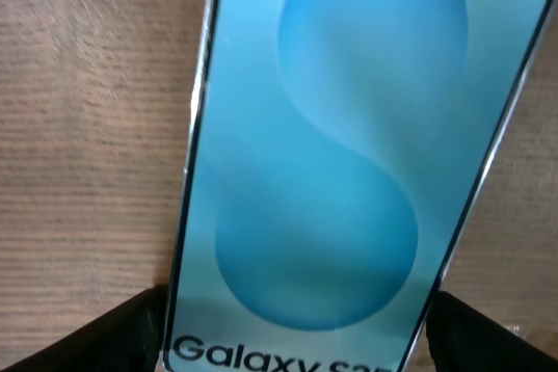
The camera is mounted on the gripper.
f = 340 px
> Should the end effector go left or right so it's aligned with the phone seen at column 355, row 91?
Right.
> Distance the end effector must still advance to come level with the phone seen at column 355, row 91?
Around 0.5 centimeters.
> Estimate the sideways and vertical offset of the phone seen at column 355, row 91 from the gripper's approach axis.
1.3 centimeters to the right, 5.9 centimeters up.
